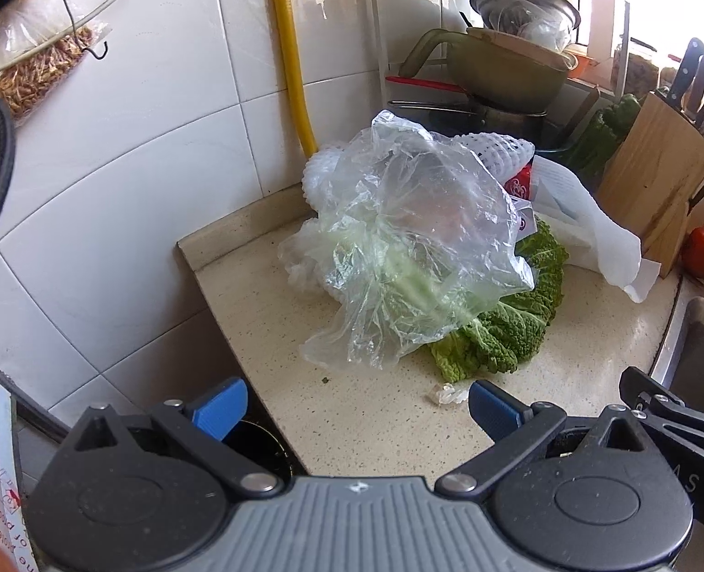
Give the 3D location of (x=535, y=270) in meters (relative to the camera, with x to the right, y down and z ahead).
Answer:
(0.158, -0.015, 0.263)

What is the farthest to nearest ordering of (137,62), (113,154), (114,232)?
(114,232), (113,154), (137,62)

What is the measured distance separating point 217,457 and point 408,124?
214mm

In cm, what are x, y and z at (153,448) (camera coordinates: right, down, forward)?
(-5.8, 4.6, 7.7)

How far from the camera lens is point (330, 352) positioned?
211mm

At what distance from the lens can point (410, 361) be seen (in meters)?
0.28

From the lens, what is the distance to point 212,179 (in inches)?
14.21

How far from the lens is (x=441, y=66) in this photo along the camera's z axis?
0.40 metres

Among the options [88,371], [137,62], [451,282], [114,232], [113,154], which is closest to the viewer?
[451,282]

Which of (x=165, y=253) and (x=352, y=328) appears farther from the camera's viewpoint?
(x=165, y=253)

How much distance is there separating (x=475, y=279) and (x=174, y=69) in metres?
0.34

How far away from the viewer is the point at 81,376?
36.2 centimetres

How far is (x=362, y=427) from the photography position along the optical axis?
9.37 inches

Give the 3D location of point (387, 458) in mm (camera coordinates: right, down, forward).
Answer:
(25, 122, 219)

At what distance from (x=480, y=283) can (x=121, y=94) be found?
0.36 metres

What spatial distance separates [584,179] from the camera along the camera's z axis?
1.162 ft

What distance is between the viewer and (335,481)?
0.06 m

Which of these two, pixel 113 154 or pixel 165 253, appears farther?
pixel 165 253

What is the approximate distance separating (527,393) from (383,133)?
0.741ft

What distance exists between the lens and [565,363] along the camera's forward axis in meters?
0.25

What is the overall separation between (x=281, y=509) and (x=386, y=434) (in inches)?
7.78

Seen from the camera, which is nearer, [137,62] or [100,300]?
[137,62]

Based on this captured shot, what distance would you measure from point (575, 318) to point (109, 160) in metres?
0.50
